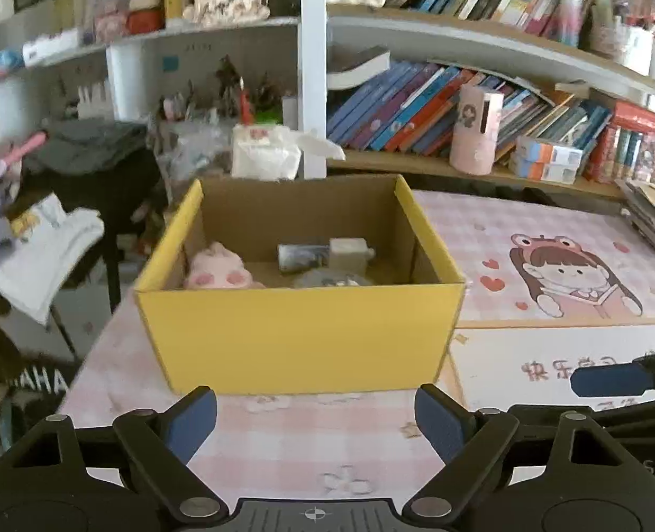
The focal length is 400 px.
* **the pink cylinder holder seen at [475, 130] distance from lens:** 656 mm.
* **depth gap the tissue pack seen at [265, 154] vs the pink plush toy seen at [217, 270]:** 171 mm.
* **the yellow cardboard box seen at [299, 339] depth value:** 292 mm.
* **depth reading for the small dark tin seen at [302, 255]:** 466 mm.
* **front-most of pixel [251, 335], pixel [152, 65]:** Pixel [251, 335].
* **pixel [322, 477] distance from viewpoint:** 268 mm.
